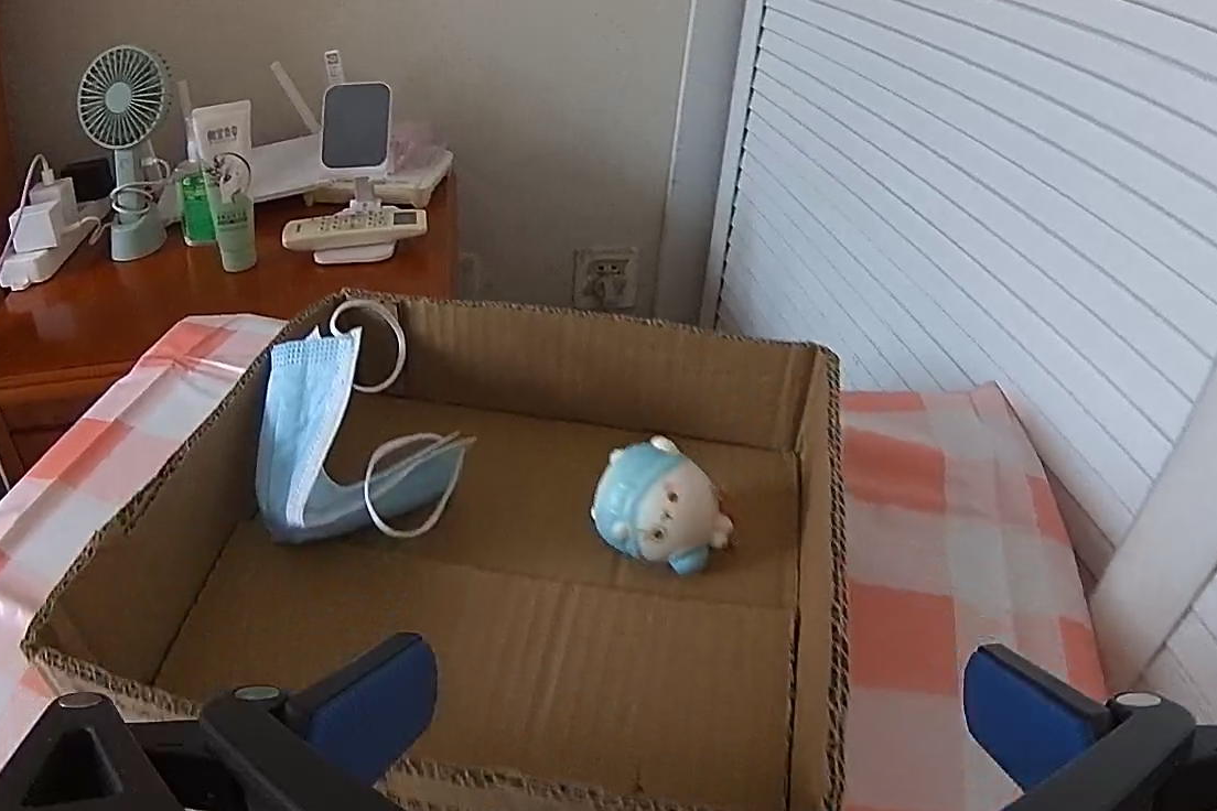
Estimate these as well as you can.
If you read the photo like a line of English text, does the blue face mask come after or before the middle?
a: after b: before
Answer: b
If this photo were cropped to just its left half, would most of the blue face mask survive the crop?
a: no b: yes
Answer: b
